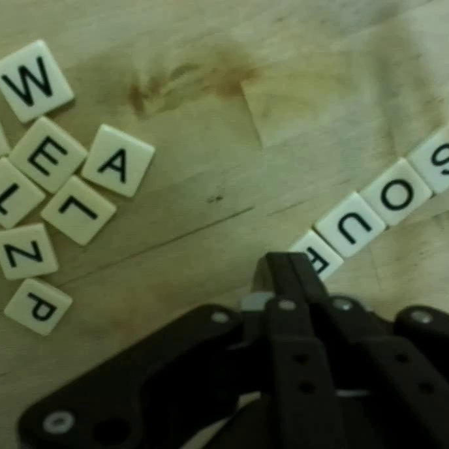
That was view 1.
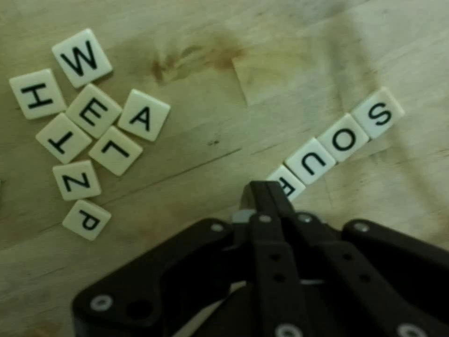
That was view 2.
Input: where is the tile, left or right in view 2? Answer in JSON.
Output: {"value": "left"}
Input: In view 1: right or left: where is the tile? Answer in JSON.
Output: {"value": "left"}
